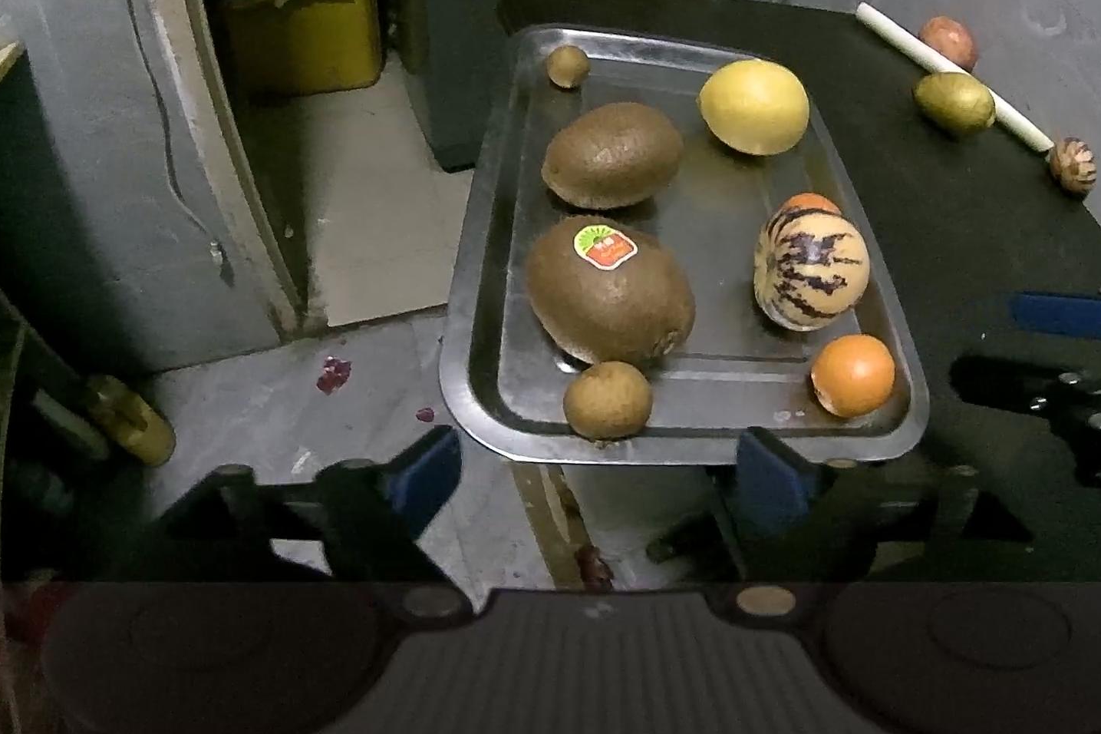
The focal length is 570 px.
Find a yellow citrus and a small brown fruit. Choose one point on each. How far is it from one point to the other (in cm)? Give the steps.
Yellow citrus: at (753, 107), depth ≈ 28.8 cm
Small brown fruit: at (608, 400), depth ≈ 18.2 cm
Offset across the image ≈ 15.8 cm
Depth offset = 28.8 - 18.2 = 10.6 cm
Total distance = √(offset across the image² + depth offset²) = √(15.8² + 10.6²) = 19.0 cm
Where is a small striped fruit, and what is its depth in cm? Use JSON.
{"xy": [1073, 160], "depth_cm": 36.9}
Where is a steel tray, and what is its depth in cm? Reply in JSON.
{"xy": [479, 256], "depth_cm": 23.0}
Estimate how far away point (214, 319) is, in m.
0.888
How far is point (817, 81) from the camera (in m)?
0.407
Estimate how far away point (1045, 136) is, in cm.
41.2
